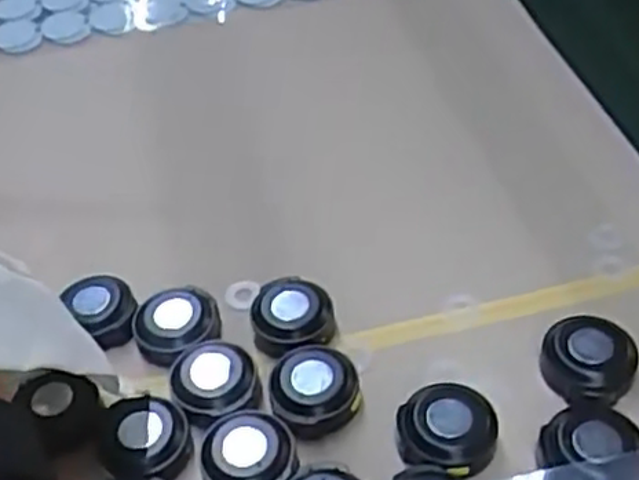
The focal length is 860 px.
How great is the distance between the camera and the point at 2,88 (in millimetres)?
615

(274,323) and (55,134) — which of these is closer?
(274,323)

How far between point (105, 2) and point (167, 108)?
0.124m

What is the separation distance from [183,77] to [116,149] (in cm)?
13.0

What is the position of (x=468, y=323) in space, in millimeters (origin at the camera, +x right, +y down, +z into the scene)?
(53, 29, 304)

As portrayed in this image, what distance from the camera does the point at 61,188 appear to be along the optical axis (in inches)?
30.37

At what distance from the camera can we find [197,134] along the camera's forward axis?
2.092 feet

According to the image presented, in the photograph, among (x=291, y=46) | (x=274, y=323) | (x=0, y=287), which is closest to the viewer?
(x=0, y=287)

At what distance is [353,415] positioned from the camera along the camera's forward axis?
0.278 metres

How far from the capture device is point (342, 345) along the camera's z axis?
29.9 centimetres

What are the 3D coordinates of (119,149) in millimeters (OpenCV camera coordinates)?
(-156, -70, 662)

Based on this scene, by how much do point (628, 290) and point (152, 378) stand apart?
0.172 meters

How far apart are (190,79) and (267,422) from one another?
345 mm

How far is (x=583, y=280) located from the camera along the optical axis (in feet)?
1.028

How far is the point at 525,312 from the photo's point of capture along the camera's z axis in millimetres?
307

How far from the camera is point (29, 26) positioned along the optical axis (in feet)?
1.562

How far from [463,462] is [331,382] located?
48mm

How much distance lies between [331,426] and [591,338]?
0.293ft

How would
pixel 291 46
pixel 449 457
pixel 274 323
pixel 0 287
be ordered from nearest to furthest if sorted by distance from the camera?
1. pixel 0 287
2. pixel 449 457
3. pixel 274 323
4. pixel 291 46

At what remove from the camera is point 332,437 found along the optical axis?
27.4cm

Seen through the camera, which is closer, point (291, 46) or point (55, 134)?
point (291, 46)

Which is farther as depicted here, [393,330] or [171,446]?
[393,330]

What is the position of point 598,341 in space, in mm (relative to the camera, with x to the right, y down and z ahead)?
(90, 33, 281)
